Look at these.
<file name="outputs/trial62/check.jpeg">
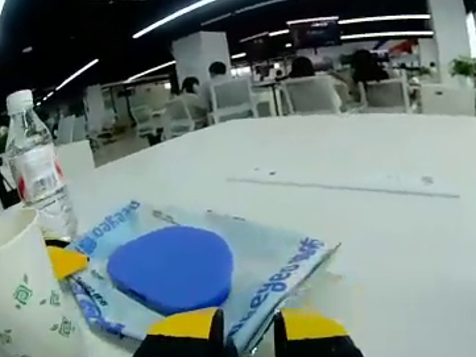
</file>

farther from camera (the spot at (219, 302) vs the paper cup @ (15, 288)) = the spot at (219, 302)
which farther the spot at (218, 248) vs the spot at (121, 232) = the spot at (121, 232)
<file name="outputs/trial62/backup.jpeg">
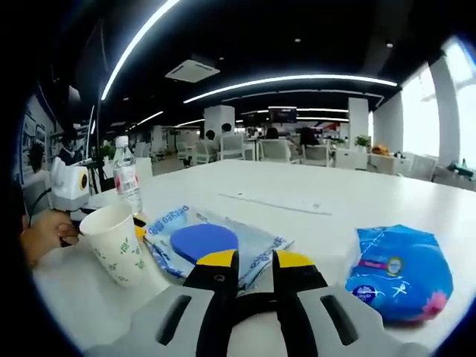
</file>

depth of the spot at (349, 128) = 182.0 inches
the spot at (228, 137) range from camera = 126.1 inches
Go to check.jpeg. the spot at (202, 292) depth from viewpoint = 6.0 inches
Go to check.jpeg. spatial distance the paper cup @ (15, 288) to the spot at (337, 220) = 9.5 inches
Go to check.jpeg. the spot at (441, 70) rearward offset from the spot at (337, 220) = 149.9 inches
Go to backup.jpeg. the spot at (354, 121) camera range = 175.0 inches
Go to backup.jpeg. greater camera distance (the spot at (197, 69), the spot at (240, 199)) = the spot at (197, 69)
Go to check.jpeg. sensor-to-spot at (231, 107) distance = 126.8 inches
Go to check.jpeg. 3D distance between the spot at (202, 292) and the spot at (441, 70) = 233.3 inches
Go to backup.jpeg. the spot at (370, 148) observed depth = 101.1 inches
